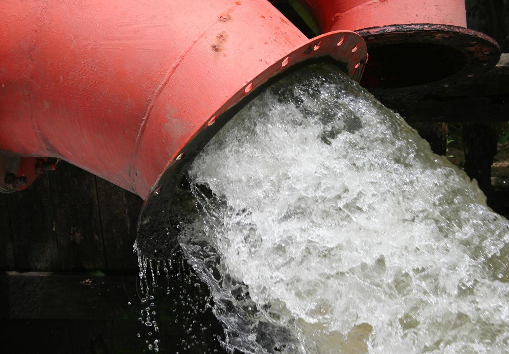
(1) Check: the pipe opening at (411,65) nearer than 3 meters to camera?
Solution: yes
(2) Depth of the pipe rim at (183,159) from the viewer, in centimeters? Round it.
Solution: 128 centimeters
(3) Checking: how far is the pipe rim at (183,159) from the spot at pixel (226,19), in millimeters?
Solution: 254 millimeters
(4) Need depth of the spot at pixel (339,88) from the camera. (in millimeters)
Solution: 1444 millimeters
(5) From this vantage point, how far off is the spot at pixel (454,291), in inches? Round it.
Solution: 55 inches
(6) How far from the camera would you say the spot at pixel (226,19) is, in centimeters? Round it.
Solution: 128 centimeters
